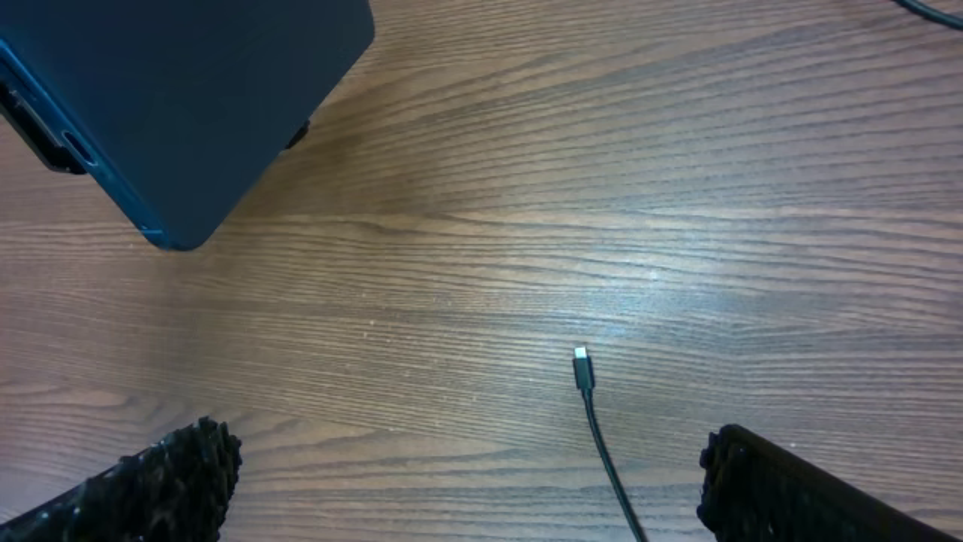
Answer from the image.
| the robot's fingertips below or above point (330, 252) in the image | below |
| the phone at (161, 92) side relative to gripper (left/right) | left |
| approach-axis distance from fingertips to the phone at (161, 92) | 6.1cm |
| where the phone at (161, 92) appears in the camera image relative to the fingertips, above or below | above |
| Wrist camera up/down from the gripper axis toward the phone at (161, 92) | up |
